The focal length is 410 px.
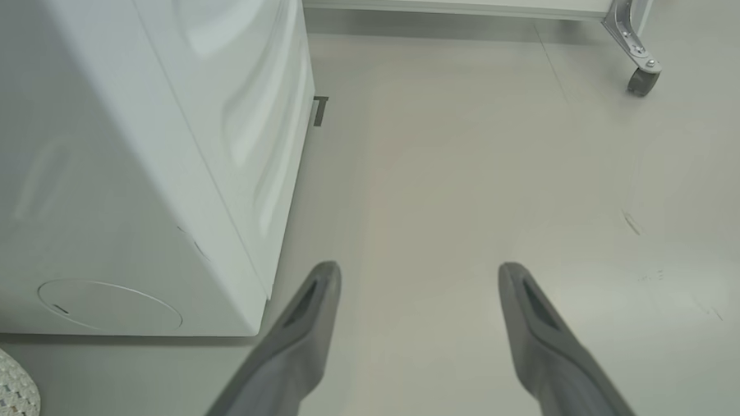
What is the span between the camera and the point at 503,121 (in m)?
0.675

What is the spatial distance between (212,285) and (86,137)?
0.137 meters

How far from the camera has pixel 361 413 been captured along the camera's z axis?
356 millimetres

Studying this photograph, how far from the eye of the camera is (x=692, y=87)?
750mm

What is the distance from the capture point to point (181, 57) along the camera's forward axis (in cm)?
25.7

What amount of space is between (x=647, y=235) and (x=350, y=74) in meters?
0.557

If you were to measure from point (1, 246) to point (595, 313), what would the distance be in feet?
1.738

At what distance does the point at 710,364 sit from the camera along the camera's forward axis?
37.5 centimetres

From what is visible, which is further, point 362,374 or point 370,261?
point 370,261

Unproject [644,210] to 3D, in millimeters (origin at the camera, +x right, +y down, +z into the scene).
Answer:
(380, 1, 531)

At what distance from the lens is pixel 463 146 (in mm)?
630

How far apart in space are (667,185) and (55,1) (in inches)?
26.97

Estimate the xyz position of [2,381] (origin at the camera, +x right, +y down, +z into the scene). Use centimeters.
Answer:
(-29.7, 13.9, 31.7)

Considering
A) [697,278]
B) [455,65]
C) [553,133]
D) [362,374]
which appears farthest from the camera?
[455,65]

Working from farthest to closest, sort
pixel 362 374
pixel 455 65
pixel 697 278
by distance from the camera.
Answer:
pixel 455 65, pixel 697 278, pixel 362 374

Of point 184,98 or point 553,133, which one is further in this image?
point 553,133

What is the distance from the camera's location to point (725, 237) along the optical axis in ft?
1.621

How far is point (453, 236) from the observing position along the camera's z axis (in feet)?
1.658

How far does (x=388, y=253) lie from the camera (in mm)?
489

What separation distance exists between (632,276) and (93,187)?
53.0cm

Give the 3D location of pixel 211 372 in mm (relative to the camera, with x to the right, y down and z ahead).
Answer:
(-157, 161, 389)

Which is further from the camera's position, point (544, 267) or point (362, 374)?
point (544, 267)

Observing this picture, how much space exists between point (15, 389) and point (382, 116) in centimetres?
56.2
